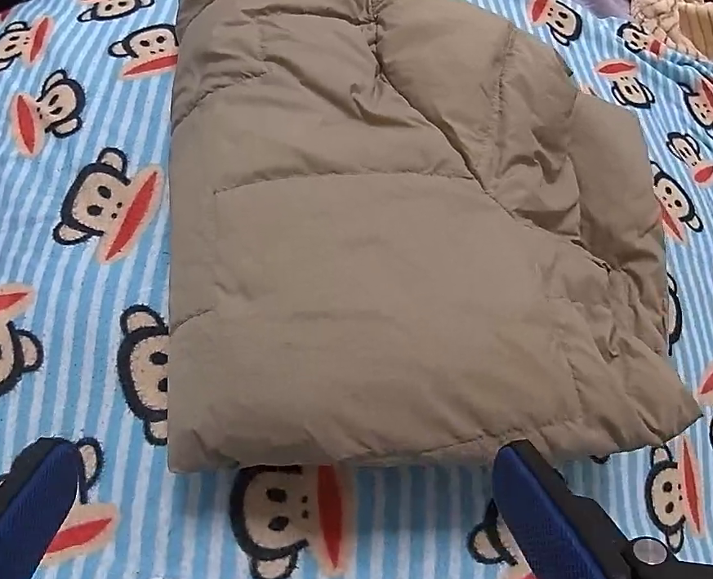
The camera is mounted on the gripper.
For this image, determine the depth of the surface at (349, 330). 0.197m
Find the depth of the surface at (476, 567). 0.256m
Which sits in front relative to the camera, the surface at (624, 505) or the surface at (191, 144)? The surface at (191, 144)
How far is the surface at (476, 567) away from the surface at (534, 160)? 0.230m
